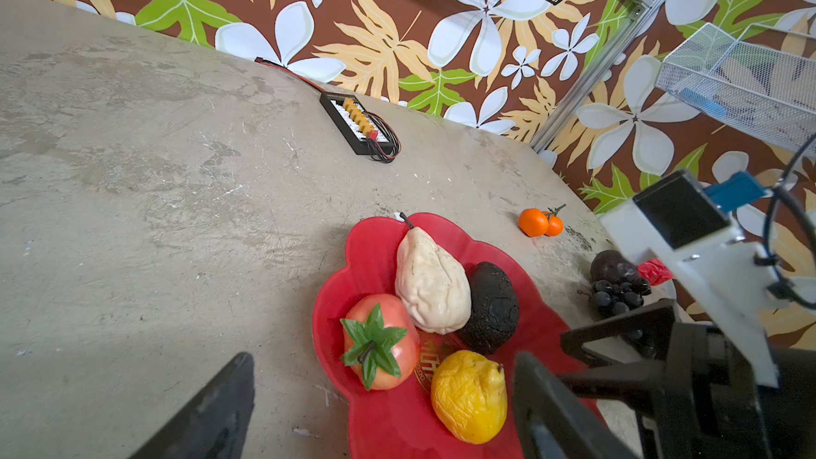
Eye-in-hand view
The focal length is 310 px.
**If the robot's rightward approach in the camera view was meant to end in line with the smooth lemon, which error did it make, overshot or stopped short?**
Stopped short.

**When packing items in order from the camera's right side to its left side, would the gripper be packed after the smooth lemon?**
Yes.

